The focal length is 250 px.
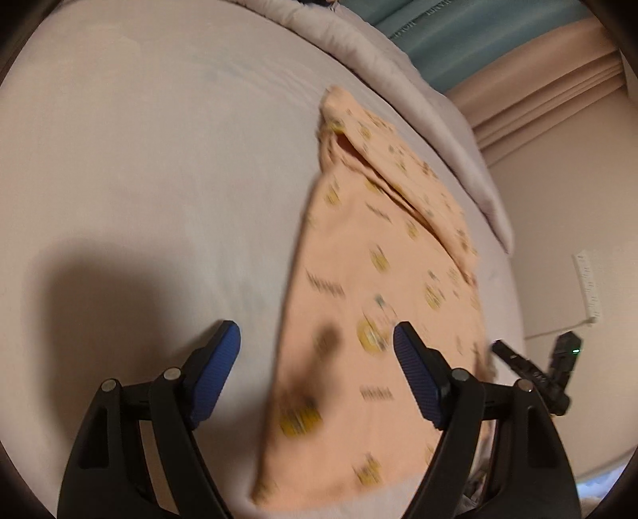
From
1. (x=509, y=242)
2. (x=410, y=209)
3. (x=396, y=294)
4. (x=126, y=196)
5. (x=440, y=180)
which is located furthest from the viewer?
(x=509, y=242)

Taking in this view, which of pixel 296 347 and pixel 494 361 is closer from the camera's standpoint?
pixel 296 347

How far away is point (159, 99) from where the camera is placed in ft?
0.457

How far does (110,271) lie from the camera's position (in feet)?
0.312

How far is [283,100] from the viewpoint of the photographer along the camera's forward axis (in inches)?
9.05

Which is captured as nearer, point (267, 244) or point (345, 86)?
point (267, 244)

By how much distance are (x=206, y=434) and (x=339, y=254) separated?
156 millimetres

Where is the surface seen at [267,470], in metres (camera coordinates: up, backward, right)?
(-0.114, -0.101, -0.025)

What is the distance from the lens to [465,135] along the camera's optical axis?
0.873m

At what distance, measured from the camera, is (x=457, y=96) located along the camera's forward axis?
3.108ft

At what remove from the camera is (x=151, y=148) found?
128 mm

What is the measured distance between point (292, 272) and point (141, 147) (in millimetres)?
138

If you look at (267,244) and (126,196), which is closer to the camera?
(126,196)

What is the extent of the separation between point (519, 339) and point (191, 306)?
988mm

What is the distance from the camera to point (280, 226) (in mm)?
173

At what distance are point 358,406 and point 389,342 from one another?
0.203ft

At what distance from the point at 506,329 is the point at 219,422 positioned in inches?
29.15

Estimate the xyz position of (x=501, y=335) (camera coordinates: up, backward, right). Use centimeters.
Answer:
(-18.2, -47.6, 48.1)

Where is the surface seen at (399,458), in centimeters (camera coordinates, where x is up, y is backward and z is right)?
(-16.4, -15.2, 7.4)

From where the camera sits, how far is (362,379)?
0.159 metres

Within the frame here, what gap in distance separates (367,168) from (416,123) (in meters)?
0.365

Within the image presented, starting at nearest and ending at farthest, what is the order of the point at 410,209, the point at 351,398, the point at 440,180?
the point at 351,398 < the point at 410,209 < the point at 440,180

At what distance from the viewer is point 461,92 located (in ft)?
3.018
